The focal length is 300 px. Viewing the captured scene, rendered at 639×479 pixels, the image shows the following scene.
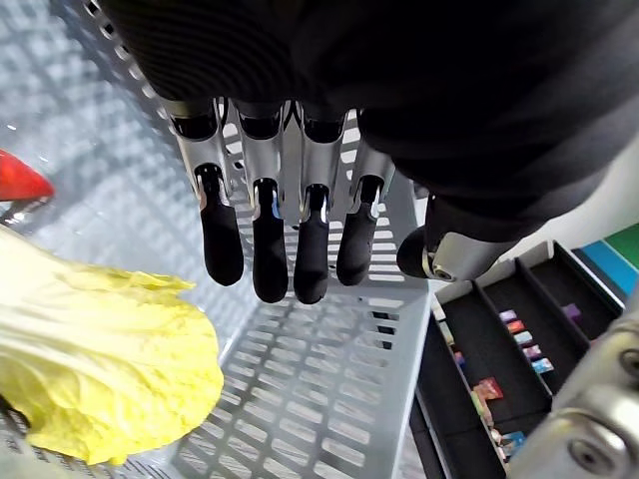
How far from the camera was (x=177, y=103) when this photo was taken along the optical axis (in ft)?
0.302

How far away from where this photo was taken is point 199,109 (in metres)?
0.101

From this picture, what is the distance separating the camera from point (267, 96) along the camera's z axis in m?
0.069

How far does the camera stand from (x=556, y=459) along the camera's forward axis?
6.7 centimetres

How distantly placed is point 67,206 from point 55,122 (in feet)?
0.187

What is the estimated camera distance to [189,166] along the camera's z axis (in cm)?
12.6

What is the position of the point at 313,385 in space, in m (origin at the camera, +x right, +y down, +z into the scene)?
(-0.013, 0.122, 0.270)

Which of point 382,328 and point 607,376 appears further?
point 382,328

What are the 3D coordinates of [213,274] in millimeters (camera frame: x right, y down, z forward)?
(-50, 11, 132)

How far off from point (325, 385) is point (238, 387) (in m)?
0.091

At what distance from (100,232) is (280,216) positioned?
184mm

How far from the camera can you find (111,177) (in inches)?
9.39

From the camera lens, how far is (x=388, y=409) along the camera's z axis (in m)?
0.233

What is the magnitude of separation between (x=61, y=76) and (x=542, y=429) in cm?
30.6

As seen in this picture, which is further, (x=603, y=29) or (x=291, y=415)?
(x=291, y=415)

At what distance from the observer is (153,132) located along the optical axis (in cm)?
25.6

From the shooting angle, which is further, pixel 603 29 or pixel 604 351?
pixel 604 351
